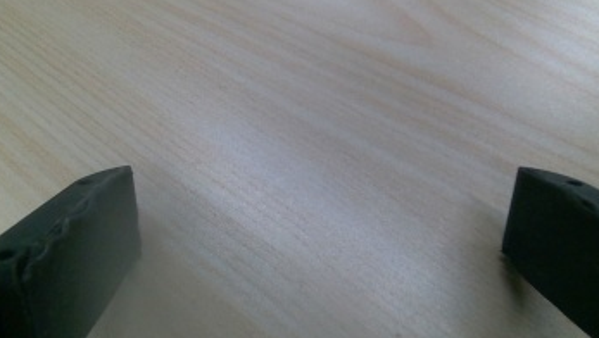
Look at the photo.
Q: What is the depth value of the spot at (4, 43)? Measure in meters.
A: 0.127 m
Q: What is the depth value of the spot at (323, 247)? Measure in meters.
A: 0.101 m
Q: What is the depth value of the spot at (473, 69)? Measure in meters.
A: 0.130 m
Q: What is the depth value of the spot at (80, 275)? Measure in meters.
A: 0.064 m
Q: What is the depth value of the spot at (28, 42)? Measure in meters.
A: 0.128 m
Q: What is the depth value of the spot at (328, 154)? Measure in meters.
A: 0.114 m
